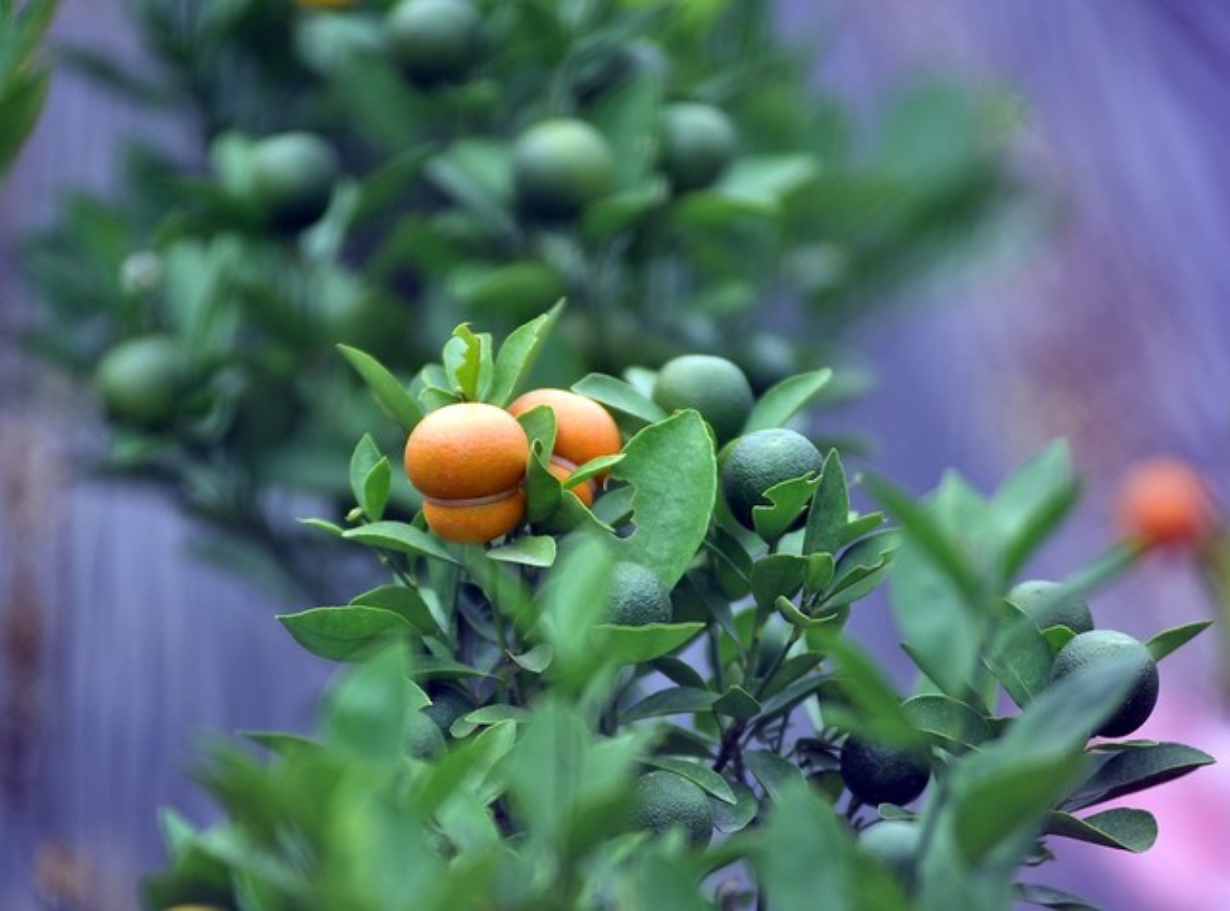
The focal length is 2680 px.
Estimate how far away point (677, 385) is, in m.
0.851
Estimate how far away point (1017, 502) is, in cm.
83.9
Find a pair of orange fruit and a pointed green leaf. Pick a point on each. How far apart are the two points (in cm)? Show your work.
Pair of orange fruit: pixel (498, 460), depth ≈ 77.4 cm
Pointed green leaf: pixel (669, 494), depth ≈ 80.0 cm
Difference across the image ≈ 5.1 cm
Depth difference = 80.0 − 77.4 = 2.6 cm
Total distance = √(difference across the image² + depth difference²) = √(5.1² + 2.6²) = 5.7 cm
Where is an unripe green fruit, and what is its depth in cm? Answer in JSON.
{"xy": [1113, 652], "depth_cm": 76.9}
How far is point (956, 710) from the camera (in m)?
0.772
